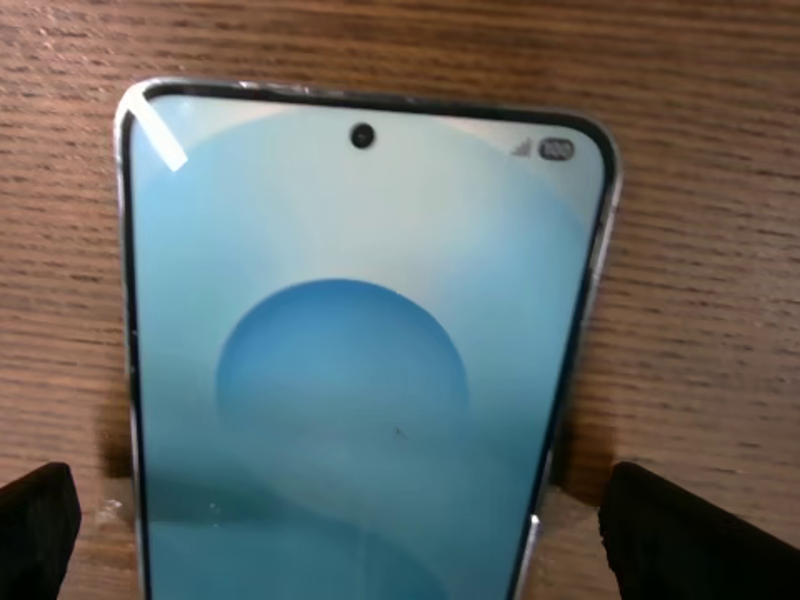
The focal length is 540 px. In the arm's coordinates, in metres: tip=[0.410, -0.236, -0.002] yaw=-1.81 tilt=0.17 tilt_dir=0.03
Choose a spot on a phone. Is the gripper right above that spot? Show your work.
Phone: pixel (364, 232)
Spot straight below the gripper: (338, 493)
Gap right in the image ≈ 0.003 m
Gap up in the image ≈ 0.046 m
Image right, in the arm's axes = (cos(yaw), sin(yaw)) = (cos(-1.81), sin(-1.81)) = (-0.237, -0.972)
Image up, in the arm's axes = (-sin(yaw), cos(yaw)) = (0.972, -0.237)
Move = gap right * image right + gap up * image up = 0.003 * (-0.237, -0.972) + 0.046 * (0.972, -0.237) = (0.044, -0.014) m
Goal = tip + move = (0.410, -0.236) + (0.044, -0.014) = (0.454, -0.250) m
Length of the move = sqrt(0.044^2 + (-0.014)^2) = 0.046 m
Lined up (within 0.02 m)? 0.046 >= 0.02, so no
